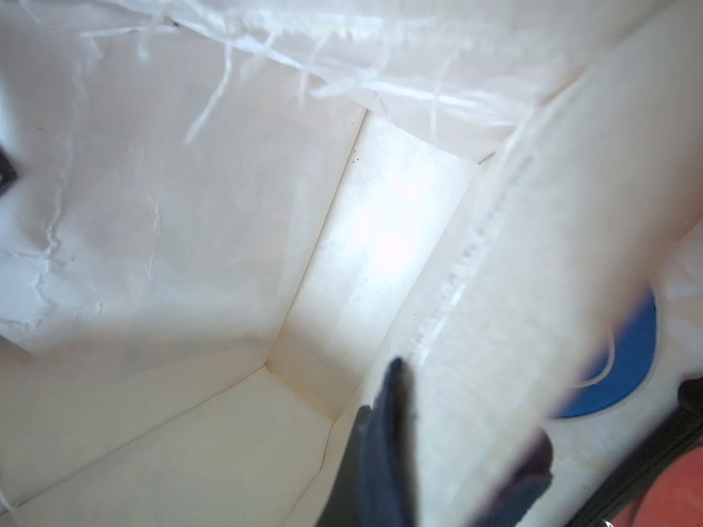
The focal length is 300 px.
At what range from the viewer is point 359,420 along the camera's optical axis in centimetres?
8.4

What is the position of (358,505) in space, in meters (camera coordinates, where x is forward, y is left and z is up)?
(0.061, -0.002, -0.045)

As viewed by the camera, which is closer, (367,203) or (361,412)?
(361,412)

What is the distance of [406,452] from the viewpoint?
3.38 inches

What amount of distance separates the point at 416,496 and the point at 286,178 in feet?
0.664

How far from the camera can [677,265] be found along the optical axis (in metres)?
0.255

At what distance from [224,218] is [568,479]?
1.194ft

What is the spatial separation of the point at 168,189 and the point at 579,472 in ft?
1.286

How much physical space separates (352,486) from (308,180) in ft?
0.701

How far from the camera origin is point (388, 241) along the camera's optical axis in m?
0.278

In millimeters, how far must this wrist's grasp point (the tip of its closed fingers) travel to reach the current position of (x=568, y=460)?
287

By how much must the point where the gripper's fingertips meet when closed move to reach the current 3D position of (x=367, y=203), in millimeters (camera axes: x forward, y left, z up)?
(180, -8, 102)

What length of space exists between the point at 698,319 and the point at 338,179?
34.2 centimetres

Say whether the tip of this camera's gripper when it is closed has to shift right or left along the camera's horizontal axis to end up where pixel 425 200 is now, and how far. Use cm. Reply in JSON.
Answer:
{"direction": "right", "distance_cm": 5.9}

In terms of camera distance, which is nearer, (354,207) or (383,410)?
(383,410)

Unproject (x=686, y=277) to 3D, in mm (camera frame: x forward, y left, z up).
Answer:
(250, -310, -12)

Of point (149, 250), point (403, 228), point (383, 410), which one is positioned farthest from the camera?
point (403, 228)

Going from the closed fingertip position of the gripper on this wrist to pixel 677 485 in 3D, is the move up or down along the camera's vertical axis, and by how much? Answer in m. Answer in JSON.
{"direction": "down", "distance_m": 0.108}

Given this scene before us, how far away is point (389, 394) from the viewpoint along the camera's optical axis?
0.302ft

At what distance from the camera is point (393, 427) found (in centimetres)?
8.5

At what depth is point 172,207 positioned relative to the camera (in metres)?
0.186

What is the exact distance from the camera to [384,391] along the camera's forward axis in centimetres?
9.3

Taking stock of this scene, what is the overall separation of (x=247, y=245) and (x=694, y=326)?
1.279 ft

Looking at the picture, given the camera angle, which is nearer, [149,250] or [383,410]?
[383,410]

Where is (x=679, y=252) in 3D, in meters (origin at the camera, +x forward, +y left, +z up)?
(0.256, -0.310, 0.010)

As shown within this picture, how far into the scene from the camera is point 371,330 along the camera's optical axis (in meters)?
0.296

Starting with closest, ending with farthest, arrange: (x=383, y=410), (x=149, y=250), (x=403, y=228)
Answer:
(x=383, y=410), (x=149, y=250), (x=403, y=228)
